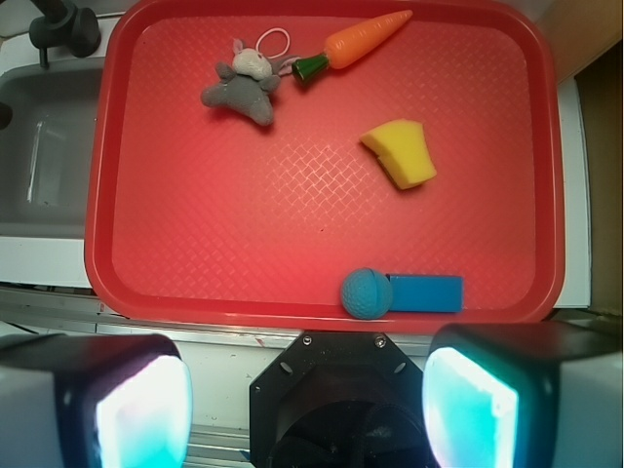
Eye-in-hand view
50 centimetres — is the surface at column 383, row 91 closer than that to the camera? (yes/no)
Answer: Yes
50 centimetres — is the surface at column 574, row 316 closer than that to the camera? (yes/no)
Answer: Yes
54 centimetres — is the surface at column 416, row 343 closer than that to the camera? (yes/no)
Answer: Yes
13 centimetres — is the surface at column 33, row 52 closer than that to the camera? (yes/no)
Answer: No
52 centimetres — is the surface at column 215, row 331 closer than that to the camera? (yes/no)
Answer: Yes
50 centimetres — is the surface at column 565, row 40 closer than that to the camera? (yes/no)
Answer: Yes
